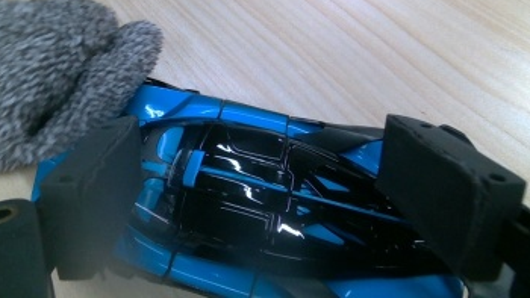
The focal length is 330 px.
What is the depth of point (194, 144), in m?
0.111
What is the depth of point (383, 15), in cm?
17.0
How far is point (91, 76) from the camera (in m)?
0.109
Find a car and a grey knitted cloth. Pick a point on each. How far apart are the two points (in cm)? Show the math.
Car: at (264, 220), depth ≈ 9.8 cm
Grey knitted cloth: at (52, 67), depth ≈ 10.2 cm
Difference in the image plane ≈ 8.0 cm
Depth difference = 10.2 − 9.8 = 0.4 cm
Distance = √(difference in the image plane² + depth difference²) = √(8.0² + 0.4²) = 8.0 cm
